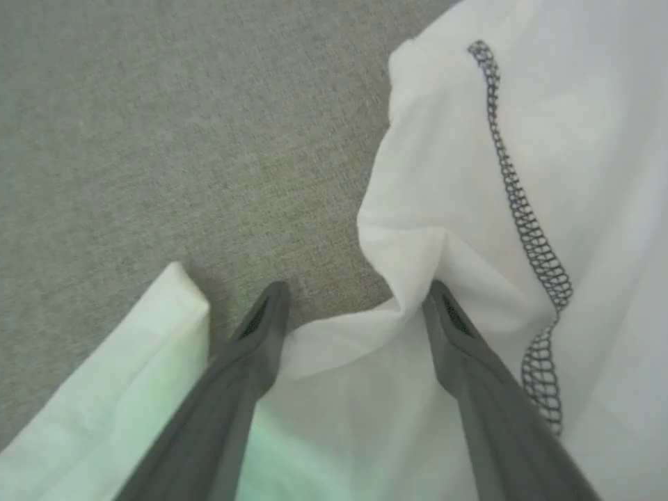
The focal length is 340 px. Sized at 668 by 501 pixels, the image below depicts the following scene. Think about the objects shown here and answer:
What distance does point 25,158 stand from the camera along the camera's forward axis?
0.132 m

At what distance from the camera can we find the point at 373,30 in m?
0.129

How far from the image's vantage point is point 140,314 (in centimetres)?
10.8

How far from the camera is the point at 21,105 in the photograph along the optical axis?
0.140 meters

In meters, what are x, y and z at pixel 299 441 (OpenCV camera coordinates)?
(-0.009, 0.052, 0.096)

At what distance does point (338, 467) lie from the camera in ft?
0.310

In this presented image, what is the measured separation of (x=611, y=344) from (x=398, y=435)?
2.76 inches

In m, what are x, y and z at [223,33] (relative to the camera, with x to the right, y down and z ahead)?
(-0.044, -0.086, 0.137)

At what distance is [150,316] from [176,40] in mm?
108

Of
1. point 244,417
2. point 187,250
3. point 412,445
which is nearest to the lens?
point 244,417

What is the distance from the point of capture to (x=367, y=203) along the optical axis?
10.4cm

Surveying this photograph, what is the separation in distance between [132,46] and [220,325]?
0.119 metres

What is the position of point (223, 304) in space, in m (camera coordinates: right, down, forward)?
(-0.034, 0.017, 0.110)

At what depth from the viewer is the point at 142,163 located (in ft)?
0.410

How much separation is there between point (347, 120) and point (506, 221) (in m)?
0.064

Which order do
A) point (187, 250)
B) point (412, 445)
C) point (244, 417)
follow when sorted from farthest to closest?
point (187, 250), point (412, 445), point (244, 417)

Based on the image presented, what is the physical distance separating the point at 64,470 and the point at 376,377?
9.2 cm

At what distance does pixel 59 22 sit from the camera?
0.495 feet

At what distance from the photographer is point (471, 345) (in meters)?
0.076

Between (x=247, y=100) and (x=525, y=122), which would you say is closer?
(x=525, y=122)

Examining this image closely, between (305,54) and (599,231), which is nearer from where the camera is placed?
(599,231)

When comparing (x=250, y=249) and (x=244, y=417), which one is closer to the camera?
(x=244, y=417)

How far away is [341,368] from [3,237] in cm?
12.5
